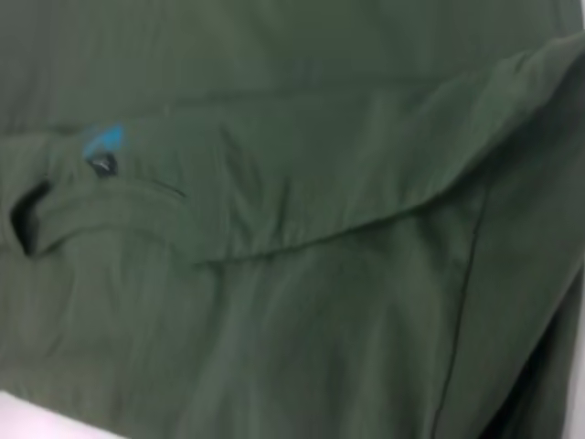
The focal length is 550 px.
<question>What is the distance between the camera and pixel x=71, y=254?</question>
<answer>36.9 centimetres</answer>
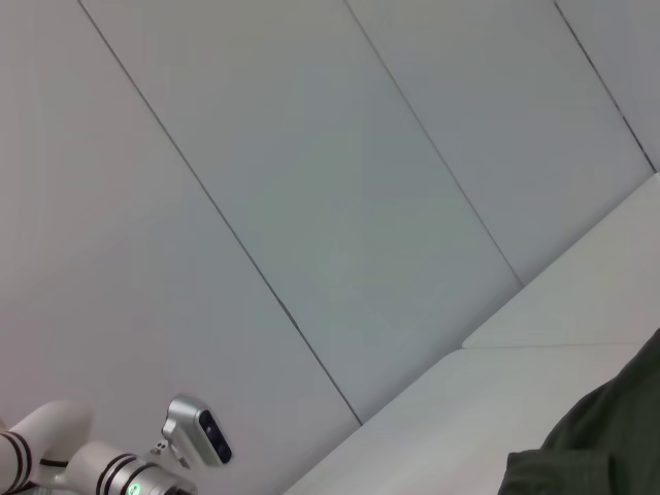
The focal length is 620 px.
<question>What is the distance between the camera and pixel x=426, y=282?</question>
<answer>107.8 centimetres</answer>
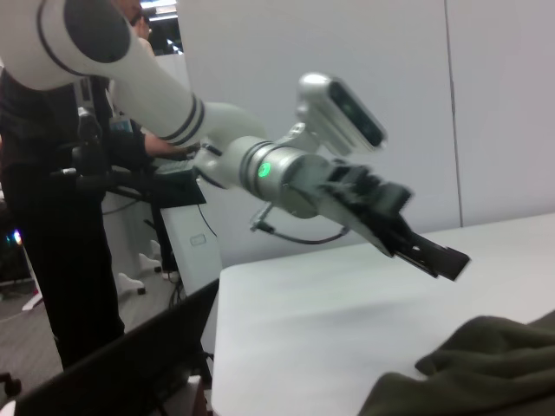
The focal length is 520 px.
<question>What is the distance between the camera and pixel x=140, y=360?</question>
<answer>74.9 centimetres</answer>
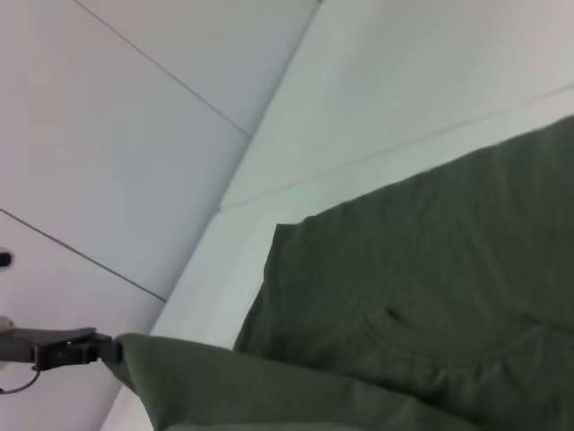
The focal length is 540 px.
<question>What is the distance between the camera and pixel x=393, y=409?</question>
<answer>39.3 centimetres</answer>
